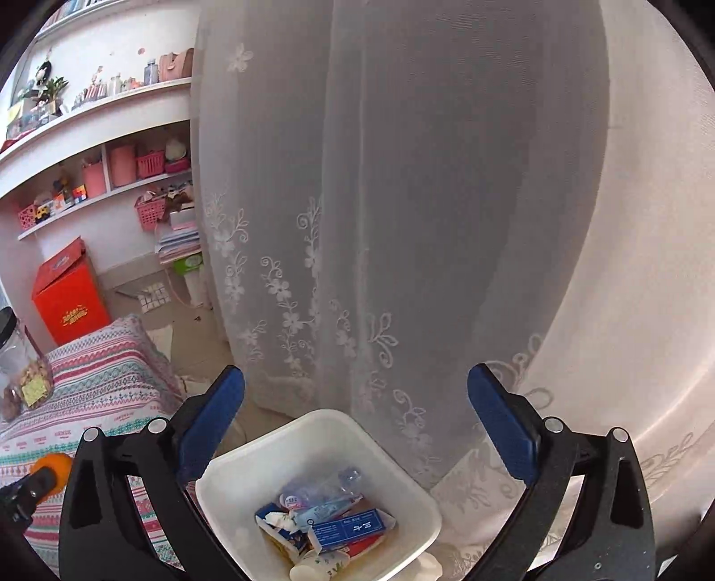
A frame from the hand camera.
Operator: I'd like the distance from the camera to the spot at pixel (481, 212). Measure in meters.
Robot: 0.109 m
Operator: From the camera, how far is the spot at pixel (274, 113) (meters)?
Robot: 0.237 m
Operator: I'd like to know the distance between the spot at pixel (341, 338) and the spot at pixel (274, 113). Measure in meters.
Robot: 0.254 m
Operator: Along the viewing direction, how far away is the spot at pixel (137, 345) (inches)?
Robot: 15.1 in
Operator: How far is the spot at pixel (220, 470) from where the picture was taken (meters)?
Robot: 0.244 m
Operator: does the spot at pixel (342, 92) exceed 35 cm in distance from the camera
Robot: no
